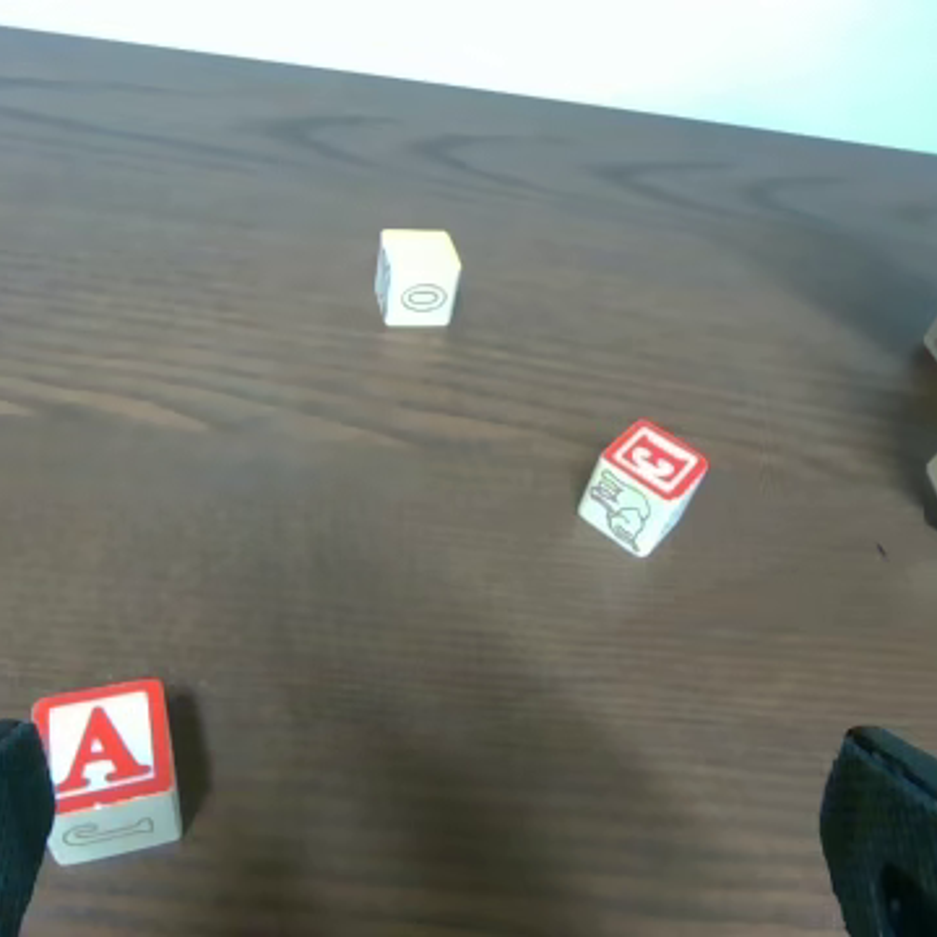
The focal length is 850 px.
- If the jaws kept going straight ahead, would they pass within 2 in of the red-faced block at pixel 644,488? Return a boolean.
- False
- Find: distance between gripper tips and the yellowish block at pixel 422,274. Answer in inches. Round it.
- 11 in
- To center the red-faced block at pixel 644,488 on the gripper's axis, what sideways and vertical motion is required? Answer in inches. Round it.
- Right 3 in, down 2 in
